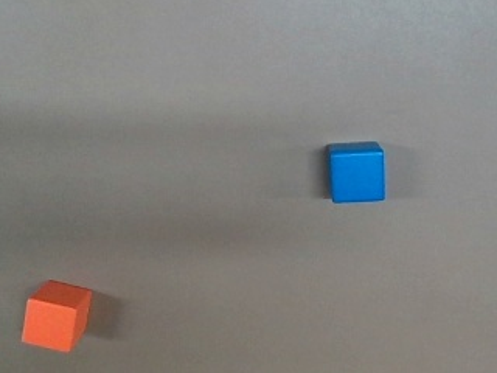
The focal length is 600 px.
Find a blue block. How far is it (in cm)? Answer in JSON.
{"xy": [354, 162], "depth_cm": 55.7}
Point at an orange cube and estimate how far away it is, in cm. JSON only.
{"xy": [58, 306], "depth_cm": 59.5}
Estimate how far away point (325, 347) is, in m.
0.656
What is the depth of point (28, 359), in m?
0.661
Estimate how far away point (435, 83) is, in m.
0.588
